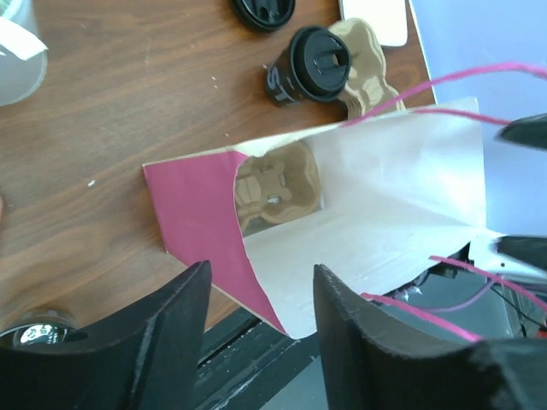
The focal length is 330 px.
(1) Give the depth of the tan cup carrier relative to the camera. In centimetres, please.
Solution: ~50.1 centimetres
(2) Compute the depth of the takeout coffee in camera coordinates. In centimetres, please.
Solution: ~38.6 centimetres
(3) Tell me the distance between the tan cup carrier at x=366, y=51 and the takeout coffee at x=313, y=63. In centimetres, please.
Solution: ~16.3 centimetres
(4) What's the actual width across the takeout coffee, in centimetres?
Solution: ~8.5 centimetres
